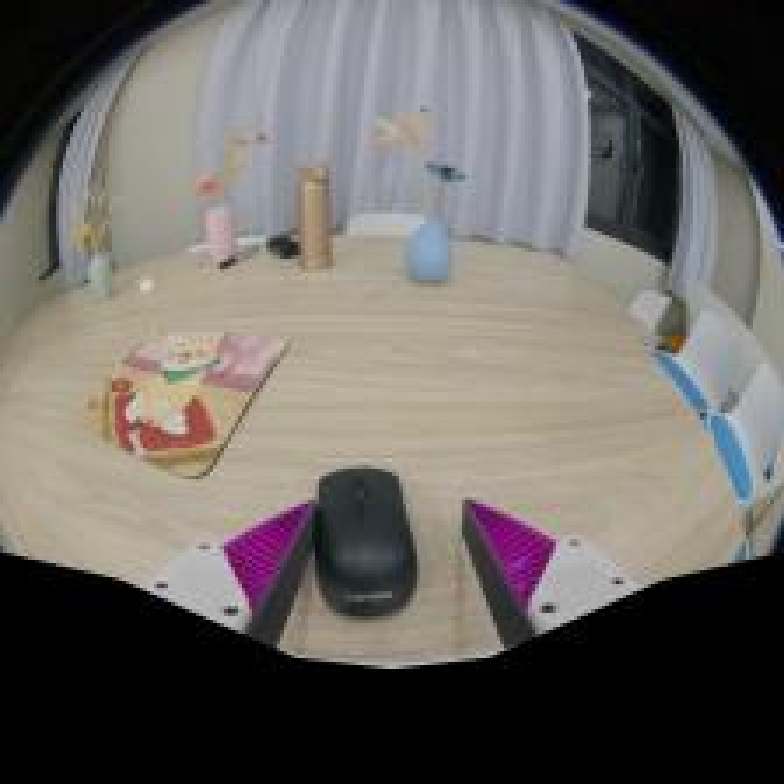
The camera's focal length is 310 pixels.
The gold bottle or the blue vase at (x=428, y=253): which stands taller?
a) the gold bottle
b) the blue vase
a
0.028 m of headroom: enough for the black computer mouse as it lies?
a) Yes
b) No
b
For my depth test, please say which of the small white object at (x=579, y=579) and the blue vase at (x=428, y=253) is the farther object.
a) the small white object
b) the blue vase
b
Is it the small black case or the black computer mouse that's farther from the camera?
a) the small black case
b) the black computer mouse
a
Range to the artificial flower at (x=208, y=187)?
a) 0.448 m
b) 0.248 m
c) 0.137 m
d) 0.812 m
a
